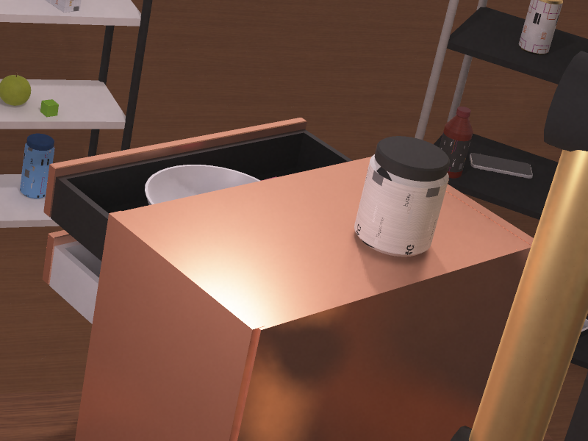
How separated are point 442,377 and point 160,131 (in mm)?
2382

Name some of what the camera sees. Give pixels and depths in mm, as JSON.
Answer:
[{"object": "jar", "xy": [402, 196], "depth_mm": 1495}]

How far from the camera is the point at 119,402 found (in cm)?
154.7

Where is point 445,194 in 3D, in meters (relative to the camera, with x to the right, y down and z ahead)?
(0.175, -0.030, 1.689)

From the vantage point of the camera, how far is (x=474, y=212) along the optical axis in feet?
5.450

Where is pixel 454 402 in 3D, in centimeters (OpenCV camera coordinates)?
(18.3, 20.7, 166.3)

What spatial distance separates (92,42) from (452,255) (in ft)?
9.683

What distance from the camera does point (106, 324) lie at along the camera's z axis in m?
1.537

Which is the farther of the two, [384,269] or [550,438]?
[550,438]

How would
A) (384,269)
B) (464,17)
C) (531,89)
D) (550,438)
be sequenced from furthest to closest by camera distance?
(464,17) > (531,89) > (550,438) > (384,269)

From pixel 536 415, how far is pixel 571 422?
78.9 cm

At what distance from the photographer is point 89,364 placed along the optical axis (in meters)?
1.578

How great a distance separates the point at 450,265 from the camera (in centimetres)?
153.9

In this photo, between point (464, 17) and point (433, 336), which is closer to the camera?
point (433, 336)

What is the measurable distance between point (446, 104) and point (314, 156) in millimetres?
2680

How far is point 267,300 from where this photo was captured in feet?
4.611

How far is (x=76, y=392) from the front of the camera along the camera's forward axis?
178.8 centimetres

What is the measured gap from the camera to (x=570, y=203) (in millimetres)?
1317
